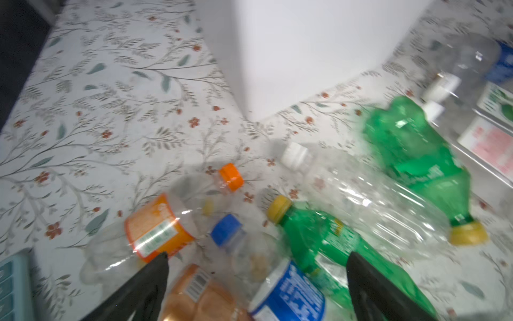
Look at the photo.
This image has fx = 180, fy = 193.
If the camera photo were rotated 360 degrees, which side of the blue cap at (228, 225) would the yellow-capped green bottle at (421, 164) appear on: right or left?
1: right 2: left
1
Moving the orange-label bottle at (154, 230) away from the photo's centre by pulling: which side is the puller on, right or left?
1: right 2: left
2
Scrolling through this picture from its lower end, which of the blue cap at (228, 225) or the yellow-capped green bottle at (421, 164) do you come across first?
1: the yellow-capped green bottle 2: the blue cap
2
Sweeping your gaze down the frame from its upper edge, which would you notice first, the yellow-capped green bottle at (421, 164) or the orange-label bottle at (154, 230)?
1: the yellow-capped green bottle 2: the orange-label bottle
1
Which way, rightward or leftward in the camera's view, must the blue cap at (228, 225) be slid to knock into the yellow-capped green bottle at (421, 164)?
1: rightward 2: leftward
1
